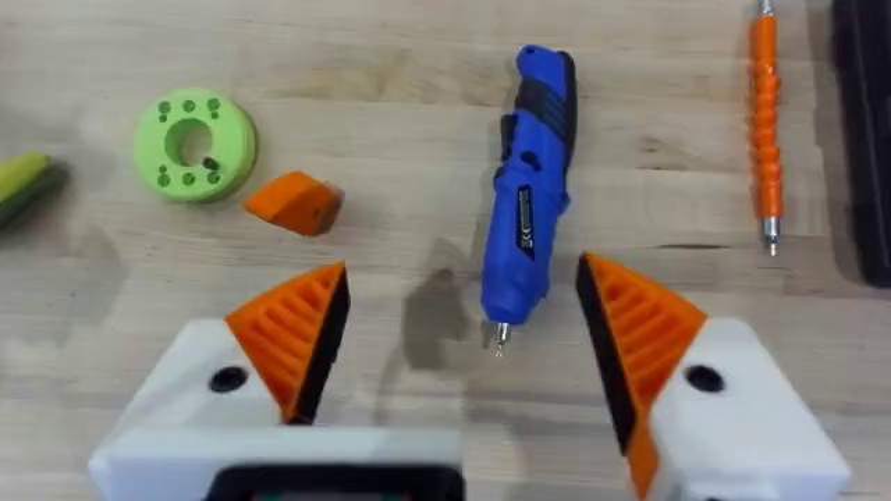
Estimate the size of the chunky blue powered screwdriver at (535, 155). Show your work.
True size ≈ 20.1 cm
Opposite edges: (514, 325), (549, 49)
Size in pixels = √((549 - 514)² + (325 - 49)²) = 278 px
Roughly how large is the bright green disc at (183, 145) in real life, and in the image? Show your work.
True size ≈ 9.0 cm
Opposite edges: (135, 145), (255, 145)
Size in pixels = 255 - 135 = 120 px
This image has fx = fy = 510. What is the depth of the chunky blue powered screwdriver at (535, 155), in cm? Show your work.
Distance = focal length · true size / size in pixels = 510 · 20.1 / 278 = 36.9 cm
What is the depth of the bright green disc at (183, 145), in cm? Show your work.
Distance = focal length · true size / size in pixels = 510 · 9.0 / 120 = 38.2 cm
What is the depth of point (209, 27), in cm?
41.9
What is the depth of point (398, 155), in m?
0.402
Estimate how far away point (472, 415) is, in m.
0.379
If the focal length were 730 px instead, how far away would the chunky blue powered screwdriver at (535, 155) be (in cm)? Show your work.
Distance = focal length · true size / size in pixels = 730 · 20.1 / 278 = 52.8 cm
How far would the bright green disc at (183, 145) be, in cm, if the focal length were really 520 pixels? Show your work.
Distance = focal length · true size / size in pixels = 520 · 9.0 / 120 = 39.0 cm
